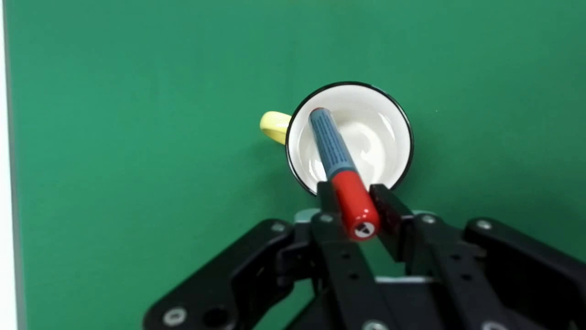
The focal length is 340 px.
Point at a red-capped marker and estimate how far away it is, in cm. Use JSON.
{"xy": [360, 219], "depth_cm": 14.5}
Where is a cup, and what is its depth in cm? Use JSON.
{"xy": [369, 116], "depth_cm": 24.9}
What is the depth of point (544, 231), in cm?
30.3
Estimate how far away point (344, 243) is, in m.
0.104
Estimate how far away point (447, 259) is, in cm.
9.6
